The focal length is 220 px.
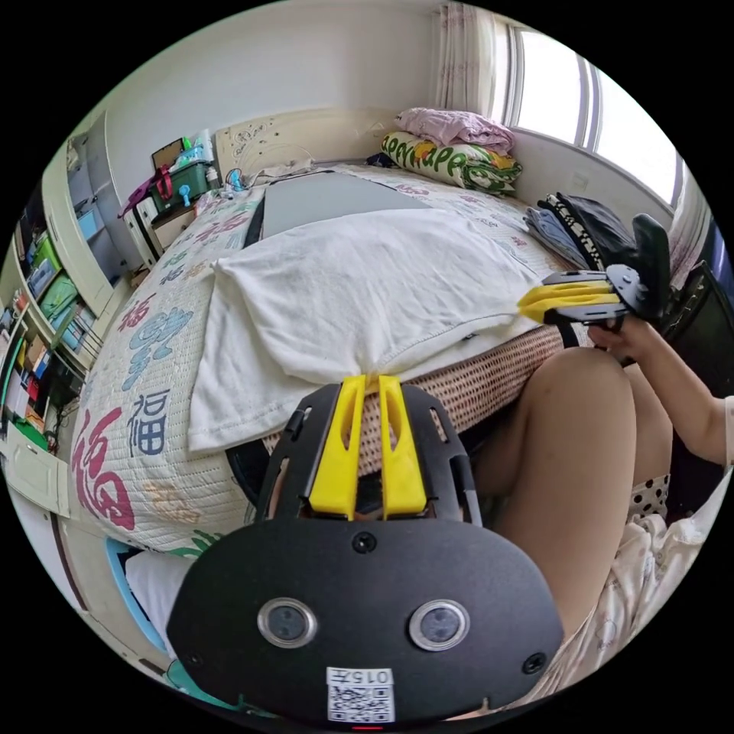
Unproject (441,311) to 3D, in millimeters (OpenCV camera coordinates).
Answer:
(120, -106, 340)

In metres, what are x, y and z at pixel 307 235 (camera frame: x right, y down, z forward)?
(-0.155, -0.349, 0.459)

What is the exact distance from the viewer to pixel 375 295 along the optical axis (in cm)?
34.8

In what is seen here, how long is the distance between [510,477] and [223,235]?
1233mm

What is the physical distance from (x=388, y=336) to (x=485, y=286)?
0.816 ft

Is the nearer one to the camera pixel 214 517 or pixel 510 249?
pixel 214 517

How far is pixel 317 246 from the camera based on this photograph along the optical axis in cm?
41.0

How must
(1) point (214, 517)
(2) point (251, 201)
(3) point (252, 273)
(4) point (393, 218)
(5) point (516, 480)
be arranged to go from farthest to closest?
(2) point (251, 201) > (4) point (393, 218) > (3) point (252, 273) > (5) point (516, 480) > (1) point (214, 517)

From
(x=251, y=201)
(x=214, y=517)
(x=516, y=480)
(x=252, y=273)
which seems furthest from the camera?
(x=251, y=201)

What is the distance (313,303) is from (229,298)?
230mm

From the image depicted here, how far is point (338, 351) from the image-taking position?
0.293 meters

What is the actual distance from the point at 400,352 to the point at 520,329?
242 millimetres

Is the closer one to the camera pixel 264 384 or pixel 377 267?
pixel 264 384

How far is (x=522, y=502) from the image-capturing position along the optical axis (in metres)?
0.248

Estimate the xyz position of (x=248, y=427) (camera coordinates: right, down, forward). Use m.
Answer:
(-0.155, 0.067, 0.246)

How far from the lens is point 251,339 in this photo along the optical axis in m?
0.325

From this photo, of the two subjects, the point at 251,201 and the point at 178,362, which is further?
the point at 251,201

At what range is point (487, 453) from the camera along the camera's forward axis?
0.397 m

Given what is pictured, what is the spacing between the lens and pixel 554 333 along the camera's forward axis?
0.365 metres

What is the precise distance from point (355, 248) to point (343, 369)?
284 millimetres

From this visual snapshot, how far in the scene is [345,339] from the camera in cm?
30.3

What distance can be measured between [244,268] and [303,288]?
22.0 centimetres

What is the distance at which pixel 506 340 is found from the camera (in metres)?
0.320
